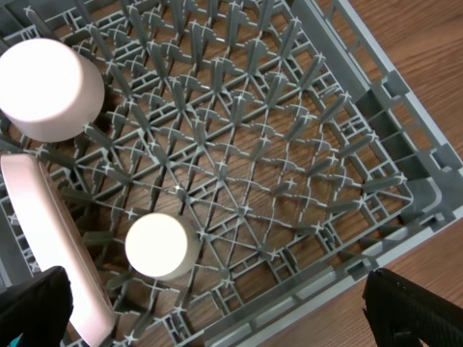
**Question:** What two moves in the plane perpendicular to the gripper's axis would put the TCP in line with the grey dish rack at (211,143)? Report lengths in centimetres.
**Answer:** left: 1 centimetre / down: 6 centimetres

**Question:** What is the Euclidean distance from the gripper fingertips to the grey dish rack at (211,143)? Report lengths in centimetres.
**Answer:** approximately 32 centimetres

